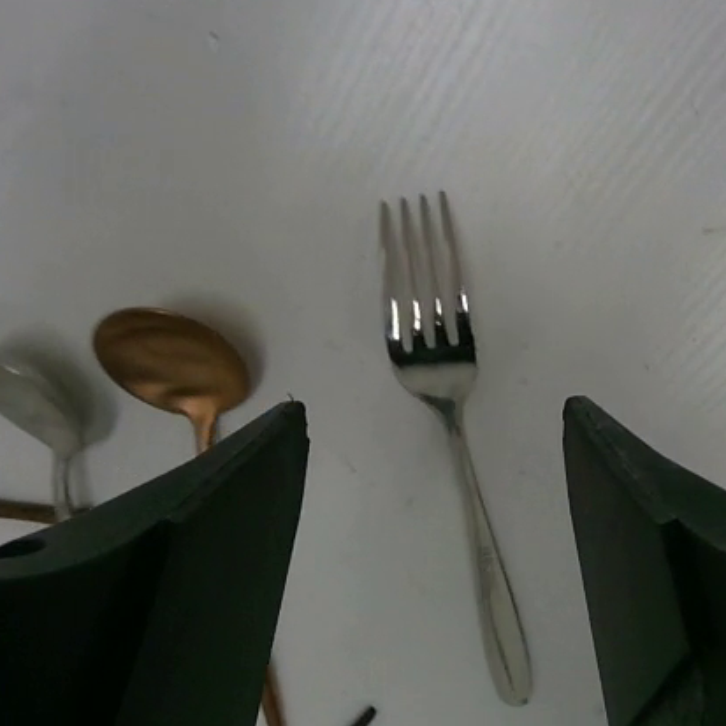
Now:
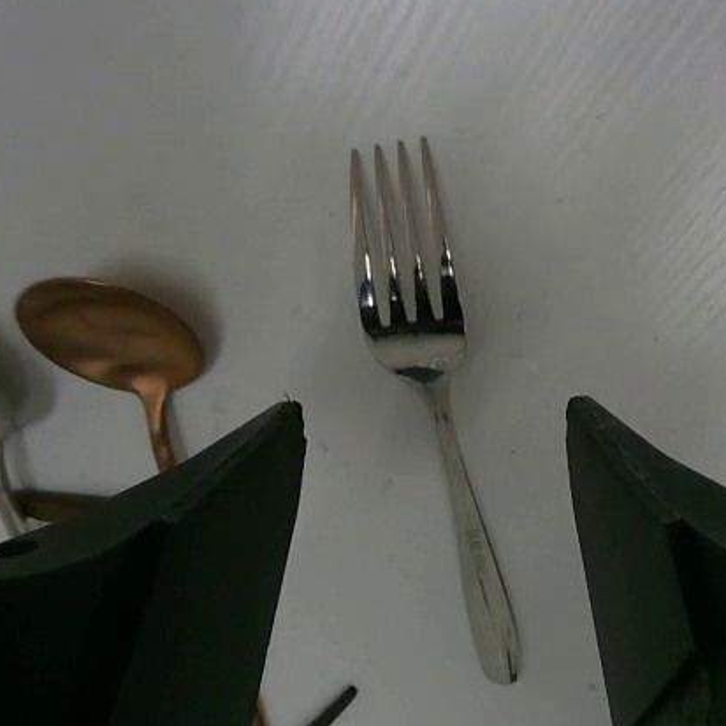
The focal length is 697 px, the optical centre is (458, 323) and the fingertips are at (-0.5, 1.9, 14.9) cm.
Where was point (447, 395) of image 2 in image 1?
[461, 418]
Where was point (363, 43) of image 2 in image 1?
[392, 115]
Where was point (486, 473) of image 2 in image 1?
[497, 493]
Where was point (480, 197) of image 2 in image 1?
[490, 242]
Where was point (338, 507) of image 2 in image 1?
[363, 524]
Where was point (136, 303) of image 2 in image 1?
[194, 332]
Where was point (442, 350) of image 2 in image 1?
[458, 377]
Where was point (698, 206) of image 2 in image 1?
[678, 249]
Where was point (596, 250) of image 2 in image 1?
[591, 287]
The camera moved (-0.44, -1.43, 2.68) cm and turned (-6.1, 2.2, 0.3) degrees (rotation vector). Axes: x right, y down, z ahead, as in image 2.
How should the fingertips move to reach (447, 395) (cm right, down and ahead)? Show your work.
In image 1: (461, 418)
Lens distortion: small
Without the rotation = (461, 418) rotated by (6.1, -2.2, -0.3) degrees = (435, 343)
Parallax in y = 343 − 395 = -52 px
Pixels from centre = 343 − 323 = 20 px
Depth = (focal length × move down − pixels from centre × move ahead) / parallax = (697 × (-1.43) − 20 × 2.68) / (-52) = (-996.71 − 53.6) / (-52) = -1050.31 / (-52) = 20.2 cm
Right of the camera = (x − centre x) × depth / focal length = (447 − 458) × 20.2 / 697 = -0.3 cm
Down from the camera = (y − centre y) × depth / focal length = (395 − 323) × 20.2 / 697 = 2.1 cm
From the fingertips = (right, down, depth) − fingertips = (-0.3, 2.1, 20.2) − (-0.5, 1.9, 14.9) = (0.2, 0.2, 5.3) cm
Between the fingers? no
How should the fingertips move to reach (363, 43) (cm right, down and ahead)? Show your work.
In image 1: (392, 115)
Lens distortion: small, but the parallax is too slight for a reliable depth
Depth by eye ≈ 16.8 cm
Right of the camera = (x − centre x) × depth / focal length = (363 − 458) × 16.8 / 697 = -2.3 cm
Down from the camera = (y − centre y) × depth / focal length = (43 − 323) × 16.8 / 697 = -6.7 cm
From the fingertips = (right, down, depth) − fingertips = (-2.3, -6.7, 16.8) − (-0.5, 1.9, 14.9) = (-1.8, -8.6, 1.9) cm
Between the fingers? no
